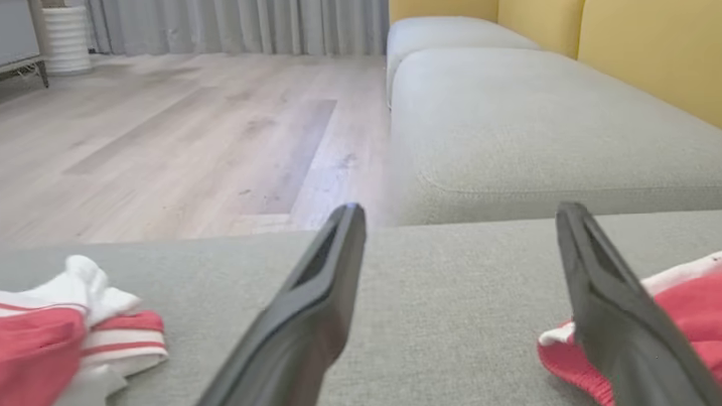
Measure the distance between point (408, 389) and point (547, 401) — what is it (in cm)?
6.9

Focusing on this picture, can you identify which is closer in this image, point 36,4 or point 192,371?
point 192,371

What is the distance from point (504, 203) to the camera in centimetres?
57.7

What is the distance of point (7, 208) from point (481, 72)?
126.7cm

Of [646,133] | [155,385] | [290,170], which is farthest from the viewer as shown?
[290,170]

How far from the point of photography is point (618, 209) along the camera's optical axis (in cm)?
56.8

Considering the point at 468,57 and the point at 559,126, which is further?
the point at 468,57

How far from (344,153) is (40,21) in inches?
76.47

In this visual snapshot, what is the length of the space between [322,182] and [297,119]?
69.6 centimetres

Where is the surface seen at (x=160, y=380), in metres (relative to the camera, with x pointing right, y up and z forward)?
(-0.100, -0.090, 0.278)

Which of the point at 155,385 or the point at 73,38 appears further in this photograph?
the point at 73,38

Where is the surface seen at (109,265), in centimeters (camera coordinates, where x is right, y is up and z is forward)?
(-18.0, -4.5, 39.9)

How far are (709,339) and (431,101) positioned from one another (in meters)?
0.76

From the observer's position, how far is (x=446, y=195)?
59.7 centimetres

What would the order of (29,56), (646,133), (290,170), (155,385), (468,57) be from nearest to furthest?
1. (155,385)
2. (646,133)
3. (468,57)
4. (290,170)
5. (29,56)

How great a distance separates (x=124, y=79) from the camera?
9.640 feet

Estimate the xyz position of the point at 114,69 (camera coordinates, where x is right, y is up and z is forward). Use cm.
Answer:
(-146.2, 81.4, 323.0)

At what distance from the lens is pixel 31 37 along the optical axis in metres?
2.62

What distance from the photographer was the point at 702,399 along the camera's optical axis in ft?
0.18

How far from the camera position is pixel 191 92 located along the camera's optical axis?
259.8cm

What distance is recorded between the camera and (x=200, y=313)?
32.7 cm

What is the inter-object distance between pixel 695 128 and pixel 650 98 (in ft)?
0.70

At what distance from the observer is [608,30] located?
127.3 centimetres
